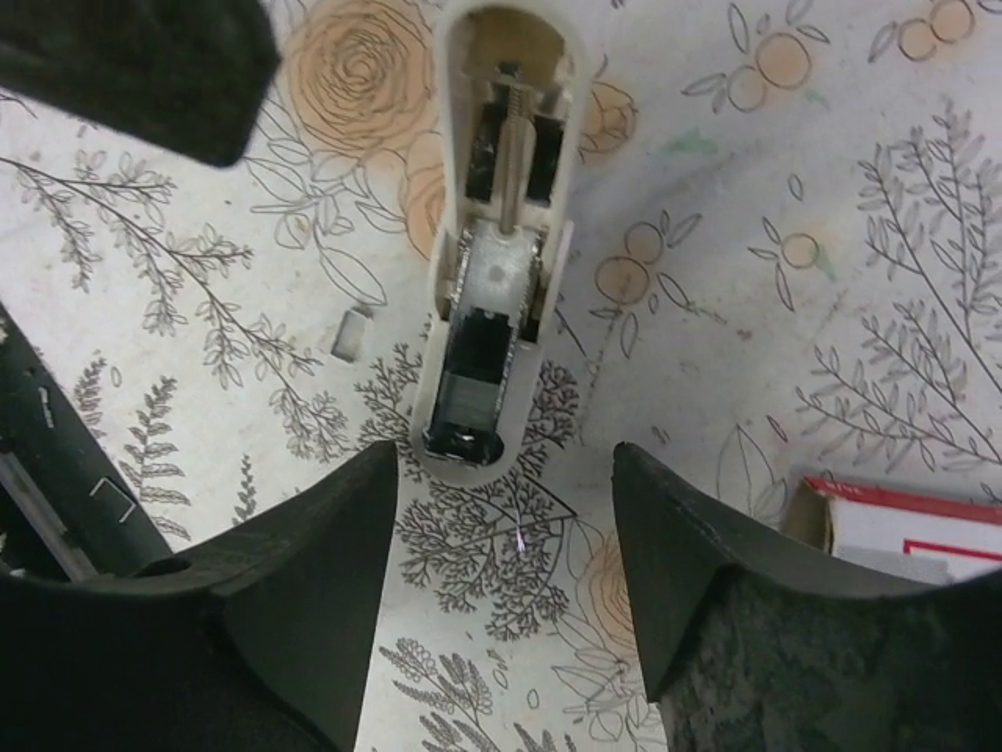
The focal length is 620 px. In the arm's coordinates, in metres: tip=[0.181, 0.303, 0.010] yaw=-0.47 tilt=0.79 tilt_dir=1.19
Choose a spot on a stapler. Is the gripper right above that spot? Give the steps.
Stapler: at (512, 71)
Where the gripper would land: (503, 459)
Error right in the picture ≈ 0.007 m
Error up in the picture ≈ 0.073 m
Picture right, in the arm's axes = (cos(yaw), sin(yaw)) = (cos(-0.47), sin(-0.47)) = (0.892, -0.453)
Picture up, in the arm's axes = (-sin(yaw), cos(yaw)) = (0.453, 0.892)
Move = error right × picture right + error up × picture up = 0.007 × (0.892, -0.453) + 0.073 × (0.453, 0.892) = (0.039, 0.062) m
Goal = tip + move = (0.181, 0.303) + (0.039, 0.062) = (0.220, 0.365) m
Distance to move = √(0.039² + 0.062²) = 0.073 m
Lined up (within 0.02 m)? 0.073 ≥ 0.02, so no
